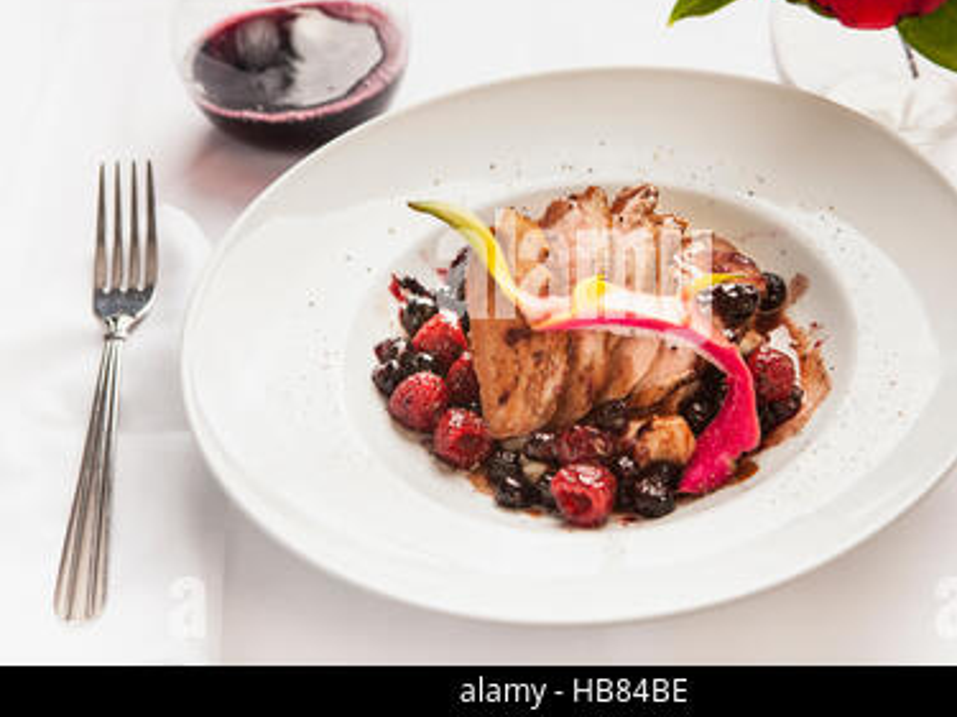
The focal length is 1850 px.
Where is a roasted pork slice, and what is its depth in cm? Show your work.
Location: (588, 355)
Opposite edges: (486, 417), (677, 218)
Size in pixels = sqrt((677 - 486)^2 + (417 - 218)^2) = 276 px
Physical size: about 10.1 cm
Distance = focal length * physical size / size in pixels = 1850 * 10.1 / 276 = 67.7 cm
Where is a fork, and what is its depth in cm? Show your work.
Location: (105, 406)
Opposite edges: (75, 616), (146, 162)
Size in pixels = sqrt((146 - 75)^2 + (616 - 162)^2) = 460 px
Physical size: about 16.3 cm
Distance = focal length * physical size / size in pixels = 1850 * 16.3 / 460 = 65.6 cm
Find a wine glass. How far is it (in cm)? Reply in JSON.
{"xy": [289, 29], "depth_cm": 76.6}
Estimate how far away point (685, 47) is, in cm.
84.3
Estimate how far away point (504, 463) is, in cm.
65.7
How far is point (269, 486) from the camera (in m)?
0.618
